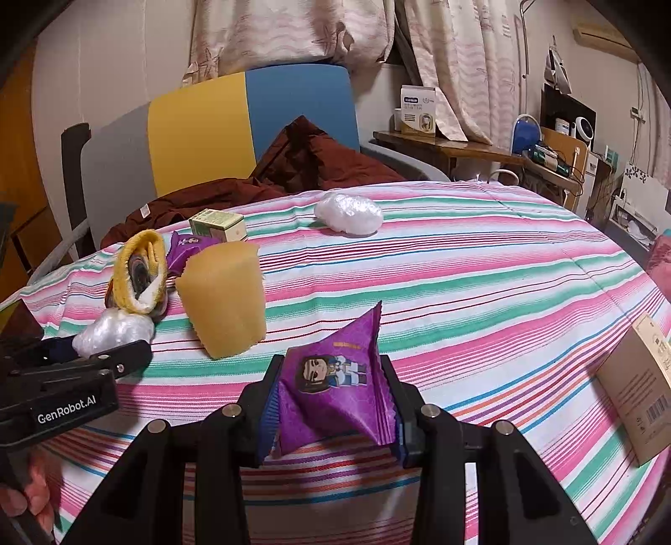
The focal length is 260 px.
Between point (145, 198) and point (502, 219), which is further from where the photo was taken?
point (145, 198)

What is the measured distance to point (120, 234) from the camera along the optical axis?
2.098 feet

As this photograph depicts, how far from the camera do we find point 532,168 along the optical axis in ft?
3.308

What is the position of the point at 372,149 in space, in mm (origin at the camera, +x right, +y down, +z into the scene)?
(143, -479, 755)

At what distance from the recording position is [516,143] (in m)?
1.110

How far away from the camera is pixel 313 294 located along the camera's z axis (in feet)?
0.644

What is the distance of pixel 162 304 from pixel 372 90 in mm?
1298

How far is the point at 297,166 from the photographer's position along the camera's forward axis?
68.9 centimetres

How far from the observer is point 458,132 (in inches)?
34.12

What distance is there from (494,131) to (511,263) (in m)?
1.374

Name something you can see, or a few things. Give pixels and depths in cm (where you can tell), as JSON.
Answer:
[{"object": "purple snack packet", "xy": [336, 382], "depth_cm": 8.3}, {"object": "brown cardboard box", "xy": [642, 382]}]

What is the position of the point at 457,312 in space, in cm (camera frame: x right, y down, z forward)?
(9.3, 1.4, 17.0)

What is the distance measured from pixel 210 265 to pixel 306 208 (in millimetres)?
200

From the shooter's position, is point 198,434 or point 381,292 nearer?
point 198,434

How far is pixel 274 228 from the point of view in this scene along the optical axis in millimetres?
289

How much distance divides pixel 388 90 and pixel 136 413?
142.2 centimetres

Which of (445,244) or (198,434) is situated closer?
(198,434)

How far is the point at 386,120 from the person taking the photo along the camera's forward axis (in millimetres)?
1062
